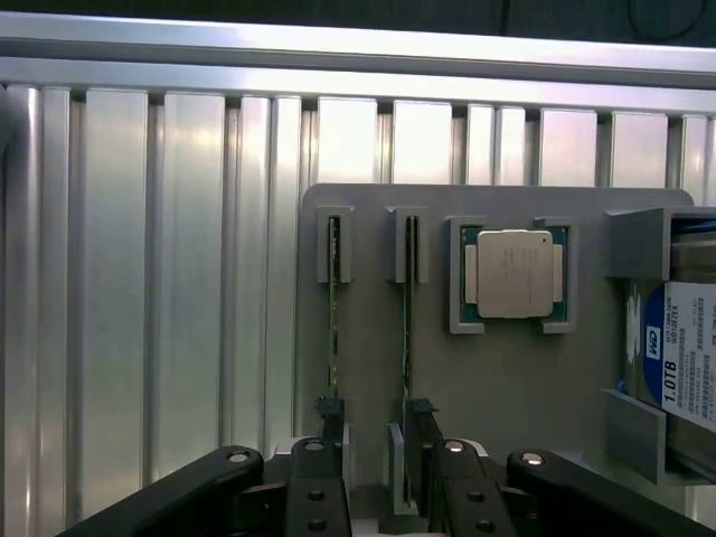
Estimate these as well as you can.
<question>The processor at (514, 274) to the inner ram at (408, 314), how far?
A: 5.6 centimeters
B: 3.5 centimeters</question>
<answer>A</answer>
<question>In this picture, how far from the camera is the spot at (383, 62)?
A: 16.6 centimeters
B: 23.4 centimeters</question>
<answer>B</answer>
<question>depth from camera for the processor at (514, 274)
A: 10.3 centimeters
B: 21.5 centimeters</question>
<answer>B</answer>
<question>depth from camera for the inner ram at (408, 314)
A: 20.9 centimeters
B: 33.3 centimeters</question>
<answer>A</answer>
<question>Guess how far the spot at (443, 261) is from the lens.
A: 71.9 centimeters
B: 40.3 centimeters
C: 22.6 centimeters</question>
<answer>C</answer>
